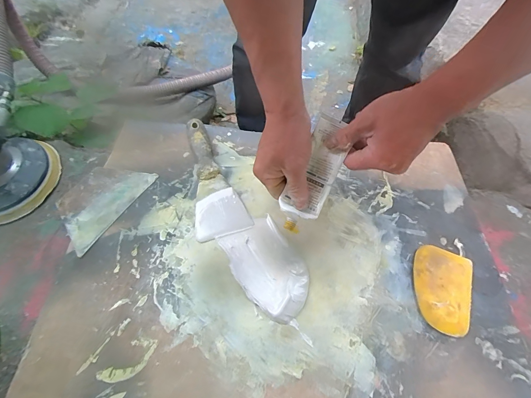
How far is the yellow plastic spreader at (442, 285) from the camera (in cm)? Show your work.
Edge pixels: (443, 249), (440, 332)
True size parallel to the image plane: about 10.4 cm
Size in pixels = sqrt((443 - 440)^2 + (332 - 249)^2) = 83 px
Focal length: about 300 px
Distance from the camera = focal length * true size / size in pixels = 300 * 10.4 / 83 = 37.6 cm
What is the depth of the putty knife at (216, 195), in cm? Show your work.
Edge pixels: (189, 121), (245, 230)
True size parallel to the image plane: about 18.0 cm
Size in pixels = sqrt((245 - 189)^2 + (230 - 121)^2) = 123 px
Distance from the camera = focal length * true size / size in pixels = 300 * 18.0 / 123 = 43.9 cm
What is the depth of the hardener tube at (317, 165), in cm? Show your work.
Edge pixels: (341, 121), (287, 229)
True size parallel to the image plane: about 14.5 cm
Size in pixels = sqrt((341 - 287)^2 + (229 - 121)^2) = 121 px
Distance from the camera = focal length * true size / size in pixels = 300 * 14.5 / 121 = 36.0 cm
